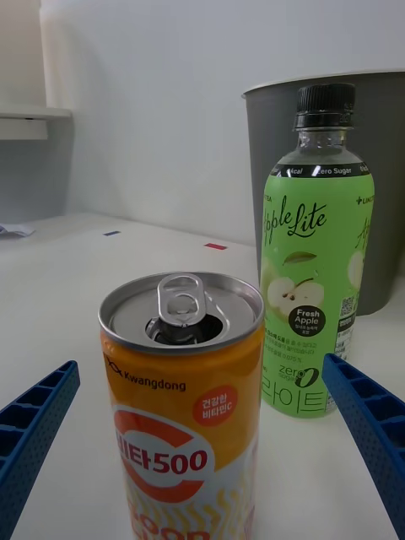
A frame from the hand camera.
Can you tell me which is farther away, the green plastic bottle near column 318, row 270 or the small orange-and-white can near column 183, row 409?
the green plastic bottle
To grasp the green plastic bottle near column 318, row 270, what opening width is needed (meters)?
0.059 m
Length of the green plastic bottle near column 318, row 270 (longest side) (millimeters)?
204 mm
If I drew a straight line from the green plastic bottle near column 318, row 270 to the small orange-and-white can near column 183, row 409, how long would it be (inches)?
5.0 in
